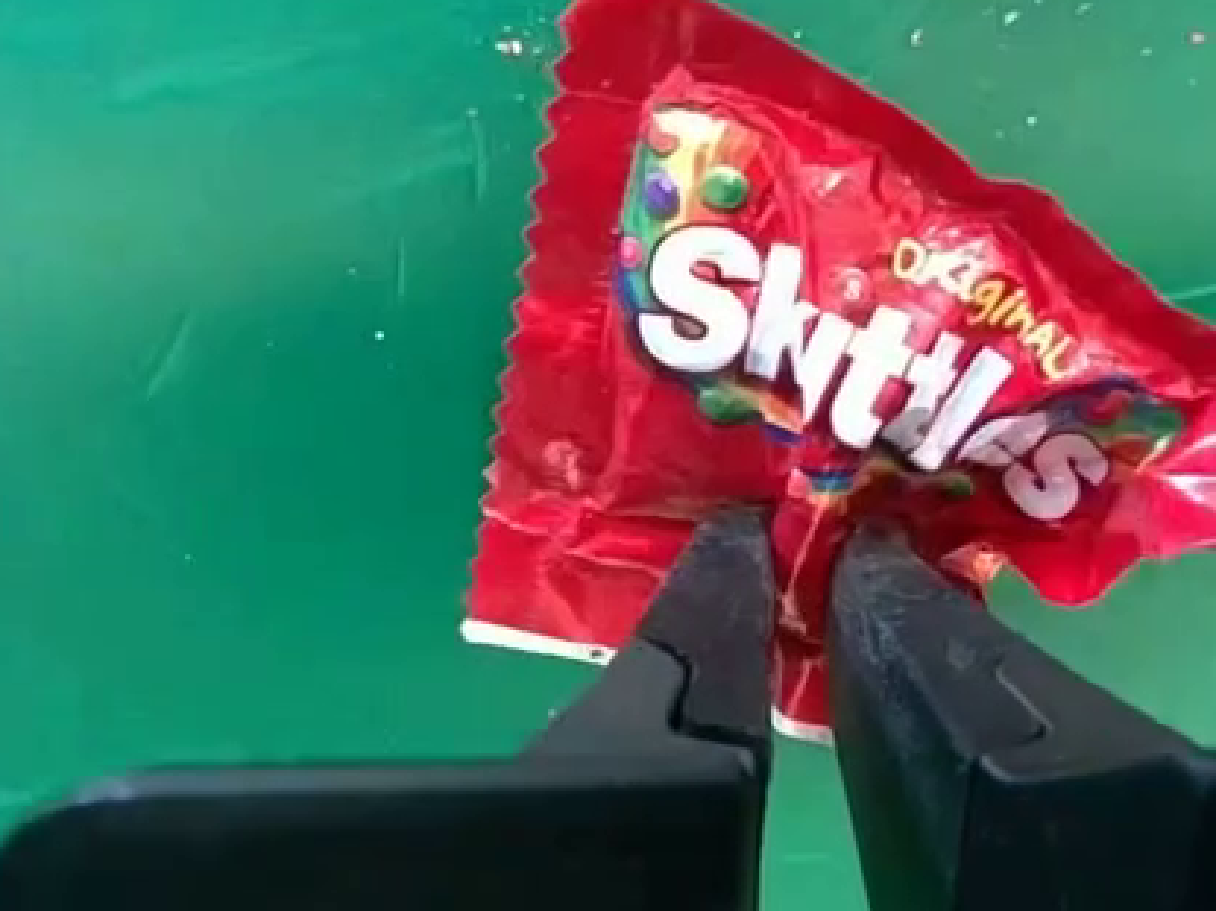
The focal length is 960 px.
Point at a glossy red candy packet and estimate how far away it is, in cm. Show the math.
Location: (836, 341)
Edges: (779, 723), (947, 146)
Span in the image = sqrt((947 - 779)**2 + (723 - 146)**2) = 601 px
Physical span ~ 5.9 cm
Depth = focal length * physical span / span in the image = 960 * 5.9 / 601 = 9.4 cm
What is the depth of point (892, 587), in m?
0.084
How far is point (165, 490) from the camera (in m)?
0.102
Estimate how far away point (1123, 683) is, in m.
0.112
